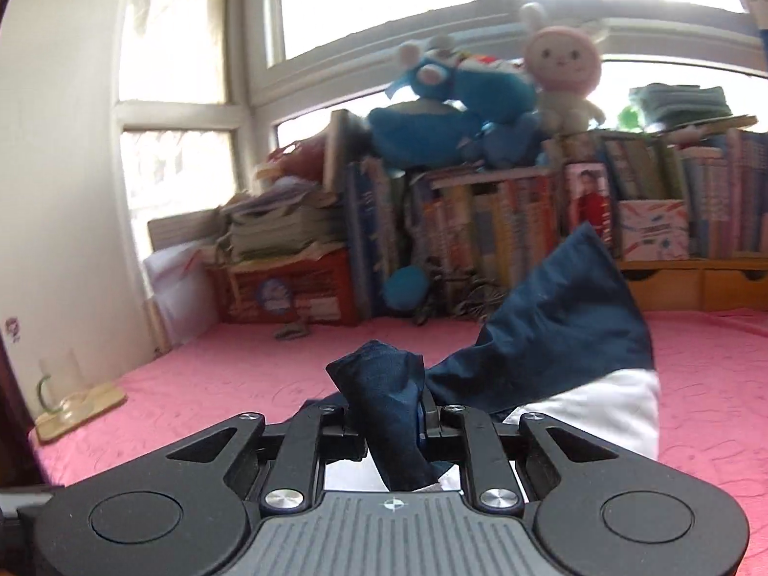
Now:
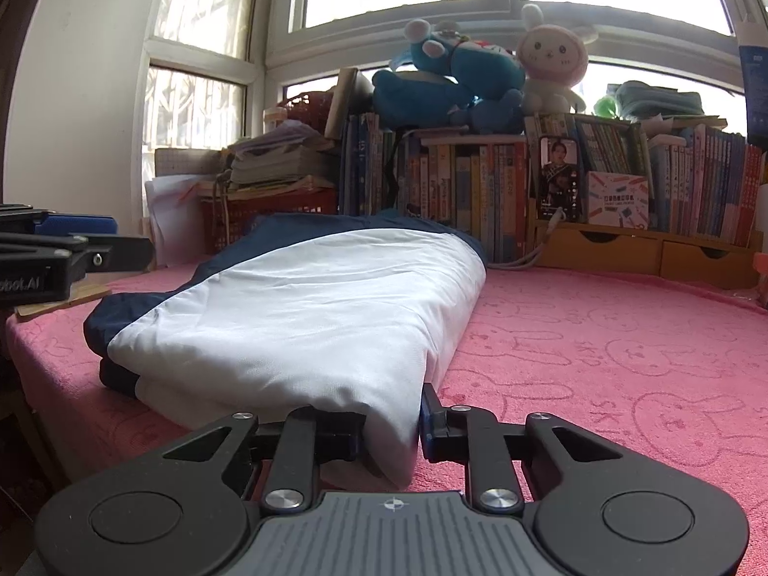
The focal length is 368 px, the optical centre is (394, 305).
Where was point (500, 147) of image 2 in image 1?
[521, 181]
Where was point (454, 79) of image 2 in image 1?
[459, 105]
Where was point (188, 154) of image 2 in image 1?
[184, 219]
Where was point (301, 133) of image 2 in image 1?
[298, 190]
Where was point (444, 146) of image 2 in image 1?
[459, 188]
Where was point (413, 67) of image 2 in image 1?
[412, 94]
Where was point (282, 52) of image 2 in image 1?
[267, 89]
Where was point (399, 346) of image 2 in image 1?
out of view
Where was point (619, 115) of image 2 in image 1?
[644, 125]
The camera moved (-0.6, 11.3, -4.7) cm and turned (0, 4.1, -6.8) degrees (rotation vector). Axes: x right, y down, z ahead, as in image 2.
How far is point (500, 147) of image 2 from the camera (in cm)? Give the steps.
Match in image 1: (521, 181)
Lens distortion: too large to triangulate
Estimated depth ≈ 61.0 cm
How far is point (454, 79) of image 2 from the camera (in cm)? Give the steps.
Match in image 1: (459, 105)
Lens distortion: too large to triangulate
Estimated depth ≈ 62.9 cm
